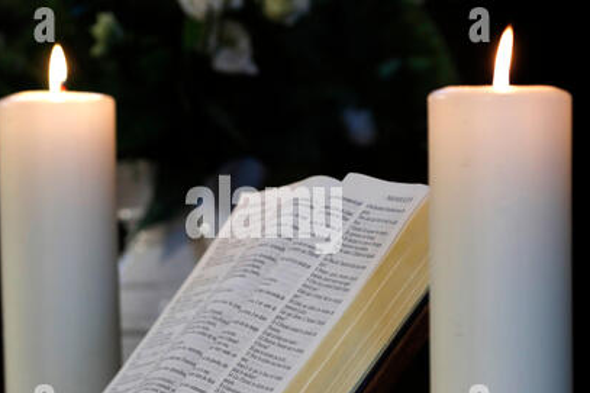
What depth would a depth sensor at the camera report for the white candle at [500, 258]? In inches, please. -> 36.6 in
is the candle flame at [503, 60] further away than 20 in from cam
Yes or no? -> yes
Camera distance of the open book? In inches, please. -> 40.6 in
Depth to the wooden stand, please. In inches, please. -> 39.0 in
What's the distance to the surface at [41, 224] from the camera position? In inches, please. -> 43.6 in
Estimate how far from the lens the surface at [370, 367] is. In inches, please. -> 38.9 in
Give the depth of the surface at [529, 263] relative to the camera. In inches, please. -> 36.6 in
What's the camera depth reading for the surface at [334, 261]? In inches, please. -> 40.8 in
